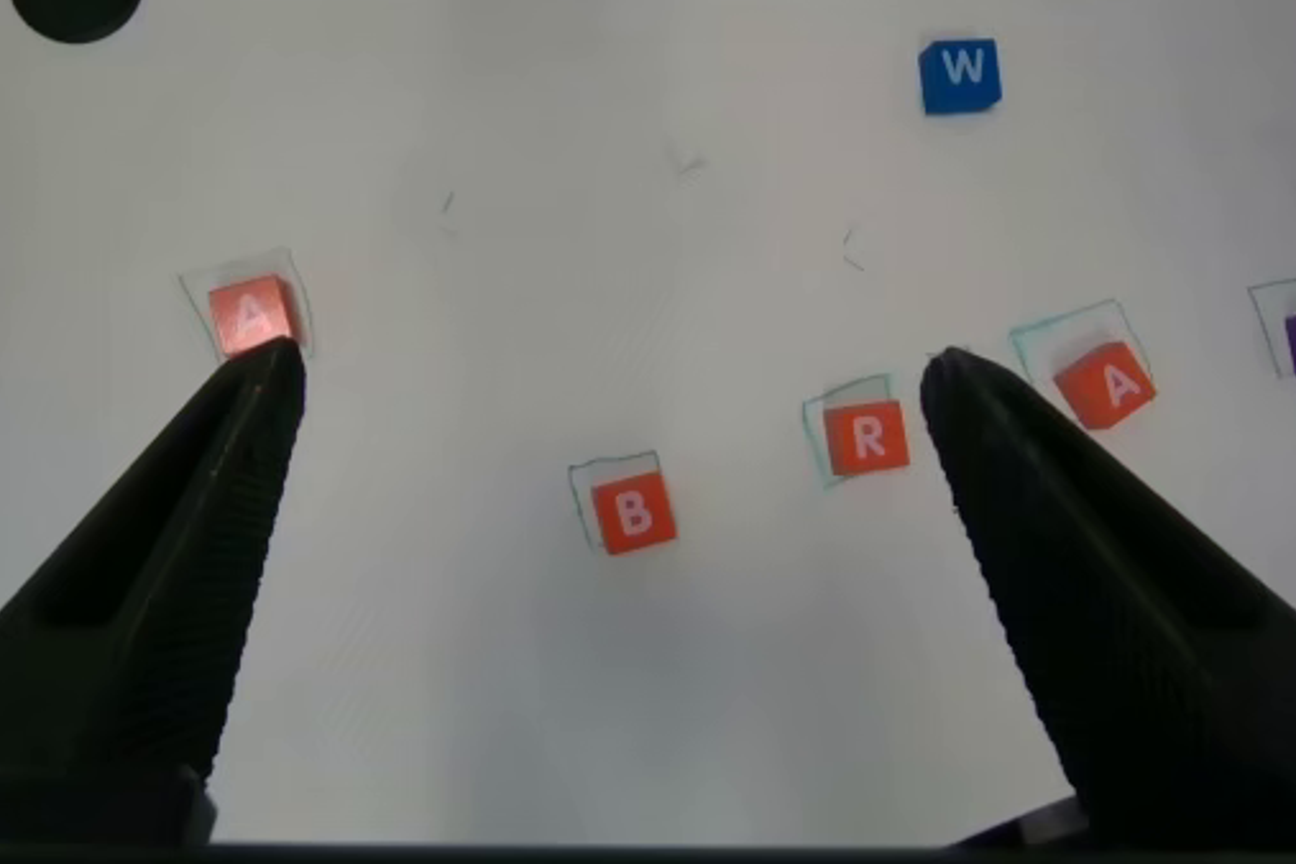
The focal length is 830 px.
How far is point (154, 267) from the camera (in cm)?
36.1
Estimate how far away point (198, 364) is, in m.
0.36
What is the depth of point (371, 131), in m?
0.37
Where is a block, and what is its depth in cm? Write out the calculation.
Location: (1105, 387)
Opposite edges: (1085, 355), (1125, 414)
Size in pixels = √((1125 - 1085)² + (414 - 355)²) = 71 px
Real size ≈ 3.2 cm
Distance from the camera = focal length × real size / size in pixels = 830 × 3.2 / 71 = 37.4 cm
